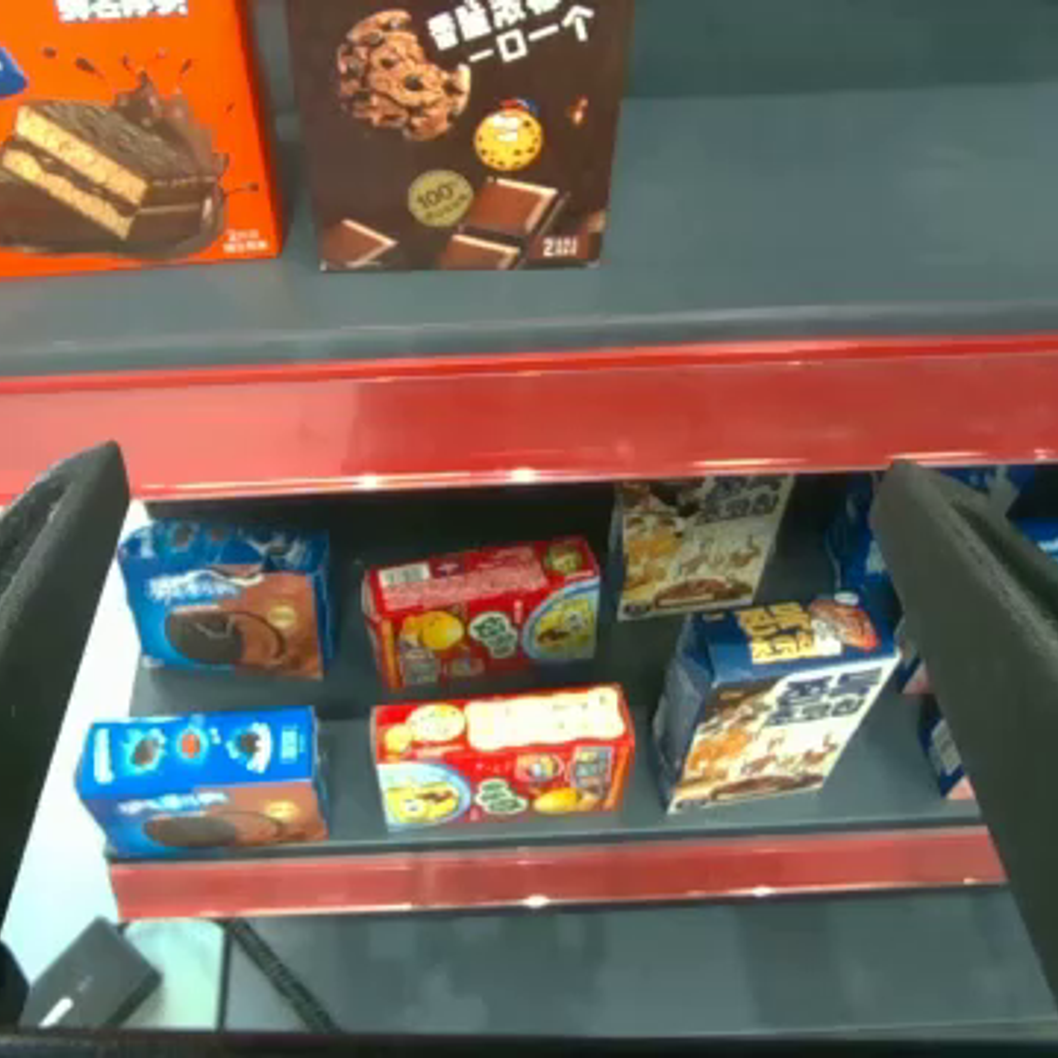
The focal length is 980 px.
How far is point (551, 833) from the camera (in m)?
0.575
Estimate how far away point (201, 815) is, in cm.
55.4
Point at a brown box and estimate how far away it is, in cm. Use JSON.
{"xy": [459, 92], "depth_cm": 25.5}
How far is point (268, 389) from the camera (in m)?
0.278
